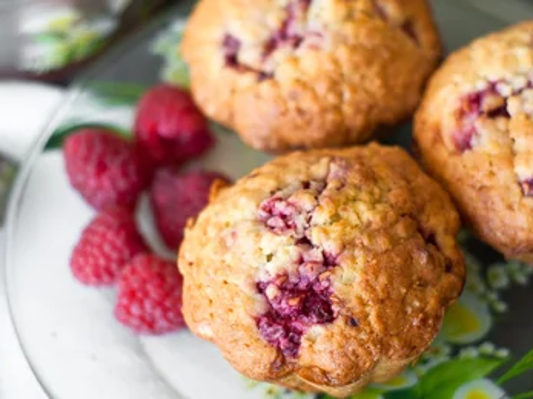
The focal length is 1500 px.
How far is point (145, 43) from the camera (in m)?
0.437
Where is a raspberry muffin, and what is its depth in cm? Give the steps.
Position in the image: (324, 267)
Endpoints: (183, 307), (456, 230)
Size in the image = √((456 − 183)² + (307 − 230)²) = 284 px
Real size ≈ 6.7 cm
Distance from the camera = focal length × real size / size in the image = 1500 × 6.7 / 284 = 35.4 cm
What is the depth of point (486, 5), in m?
0.433
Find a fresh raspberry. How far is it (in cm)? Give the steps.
Position in the image: (103, 169)
Endpoints: (69, 135), (137, 200)
Size in the image = √((137 − 69)² + (200 − 135)²) = 94 px
Real size ≈ 2.5 cm
Distance from the camera = focal length × real size / size in the image = 1500 × 2.5 / 94 = 39.9 cm
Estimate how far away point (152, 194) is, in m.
0.407
